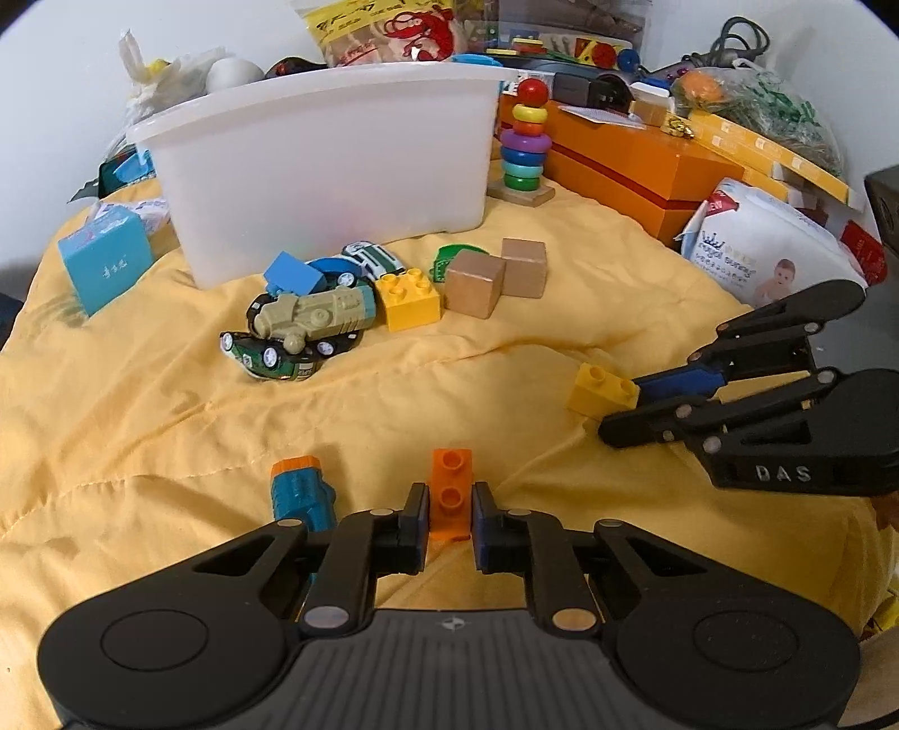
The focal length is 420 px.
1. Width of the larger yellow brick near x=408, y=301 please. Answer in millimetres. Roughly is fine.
33
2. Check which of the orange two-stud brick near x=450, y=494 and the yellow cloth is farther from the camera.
yellow cloth
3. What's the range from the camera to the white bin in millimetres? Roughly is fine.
239
